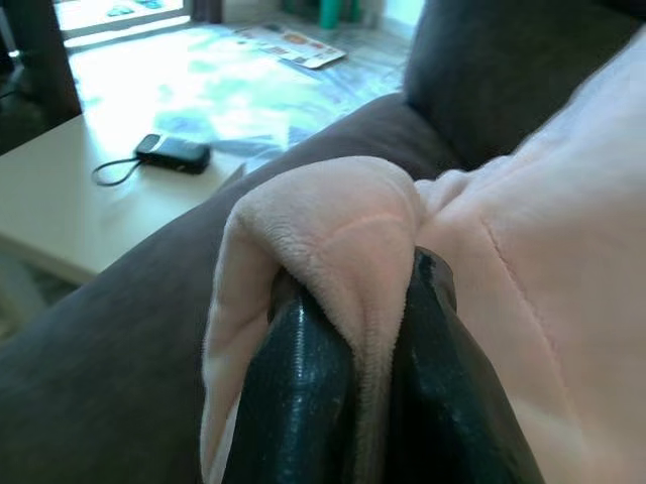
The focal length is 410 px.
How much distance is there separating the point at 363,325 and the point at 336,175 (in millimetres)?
30

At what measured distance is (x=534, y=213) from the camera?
9.8cm

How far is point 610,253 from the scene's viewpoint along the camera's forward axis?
0.093 meters

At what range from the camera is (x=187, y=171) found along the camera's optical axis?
73.8 cm

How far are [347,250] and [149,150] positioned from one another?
0.749m

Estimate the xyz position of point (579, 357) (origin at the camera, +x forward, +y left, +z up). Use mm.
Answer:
(86, -55, -26)

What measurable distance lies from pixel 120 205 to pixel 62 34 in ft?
1.281

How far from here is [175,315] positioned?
0.813 ft

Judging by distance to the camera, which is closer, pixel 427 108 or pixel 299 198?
pixel 299 198

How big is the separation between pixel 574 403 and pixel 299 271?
0.065 m

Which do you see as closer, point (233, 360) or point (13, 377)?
point (233, 360)

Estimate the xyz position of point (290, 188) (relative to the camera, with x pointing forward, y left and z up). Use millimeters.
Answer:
(74, 6, 9)

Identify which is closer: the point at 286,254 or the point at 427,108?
the point at 286,254

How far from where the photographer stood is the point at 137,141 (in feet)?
2.568

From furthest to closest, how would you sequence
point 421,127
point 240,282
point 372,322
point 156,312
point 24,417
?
1. point 421,127
2. point 156,312
3. point 24,417
4. point 240,282
5. point 372,322

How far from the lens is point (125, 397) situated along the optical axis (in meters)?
0.210

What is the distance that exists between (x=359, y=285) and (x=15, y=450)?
0.218 meters

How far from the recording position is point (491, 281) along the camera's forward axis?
92 millimetres

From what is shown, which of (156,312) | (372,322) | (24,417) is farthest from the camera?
(156,312)

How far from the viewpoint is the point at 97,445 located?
0.194 m

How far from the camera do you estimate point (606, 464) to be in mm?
77

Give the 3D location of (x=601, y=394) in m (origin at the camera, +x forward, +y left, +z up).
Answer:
(0.083, -0.057, -0.033)

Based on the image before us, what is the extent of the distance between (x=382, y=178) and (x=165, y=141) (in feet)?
2.478
